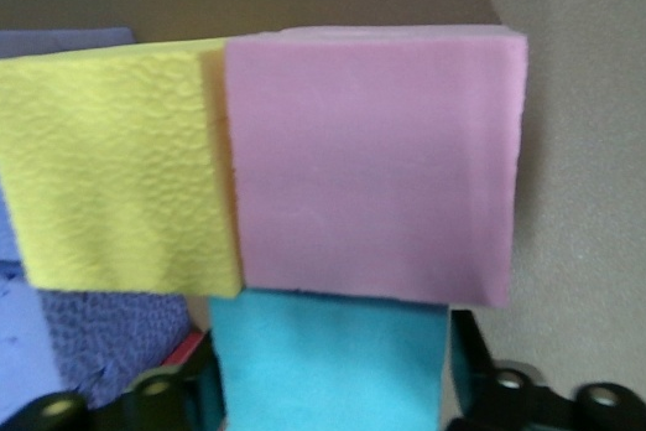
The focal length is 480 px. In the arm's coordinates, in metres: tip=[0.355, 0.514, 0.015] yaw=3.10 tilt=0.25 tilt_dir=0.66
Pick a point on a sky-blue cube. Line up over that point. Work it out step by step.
Sky-blue cube: pixel (329, 373)
Going straight down, the gripper lands at: (346, 326)
Gap right in the picture: about 0.006 m, ignoring height (the point only appears left of the landing spot because of the viewpoint)
Gap up in the picture: about 0.017 m, ignoring height (the point only appears below the landing spot because of the viewpoint)
Picture right, in the arm's axes = (cos(yaw), sin(yaw)) = (cos(3.10), sin(3.10)) = (-0.999, 0.042)
Picture up, in the arm's axes = (-sin(yaw), cos(yaw)) = (-0.042, -0.999)
Move = gap right * picture right + gap up * picture up = 0.006 * (-0.999, 0.042) + 0.017 * (-0.042, -0.999) = (-0.007, -0.017) m
Goal = tip + move = (0.355, 0.514) + (-0.007, -0.017) = (0.348, 0.497) m
Distance to move = sqrt((-0.007)^2 + (-0.017)^2) = 0.018 m
Already lined up (within 0.02 m)? 0.018 < 0.02, so yes
